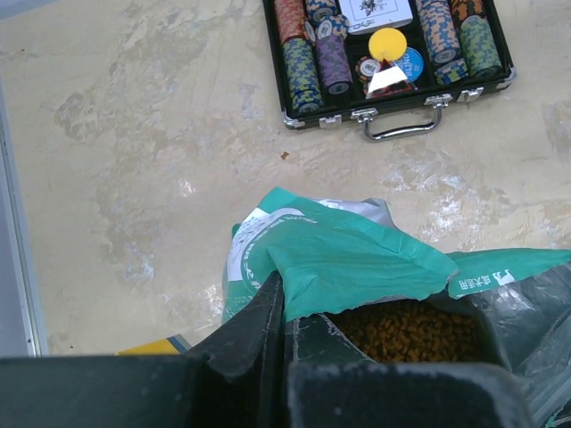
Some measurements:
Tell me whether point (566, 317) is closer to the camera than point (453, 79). yes
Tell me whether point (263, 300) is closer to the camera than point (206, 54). yes
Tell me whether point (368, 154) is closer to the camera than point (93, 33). yes
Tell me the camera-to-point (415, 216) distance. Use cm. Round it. 48 centimetres
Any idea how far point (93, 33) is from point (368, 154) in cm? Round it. 45 centimetres
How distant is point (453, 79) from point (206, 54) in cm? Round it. 34 centimetres
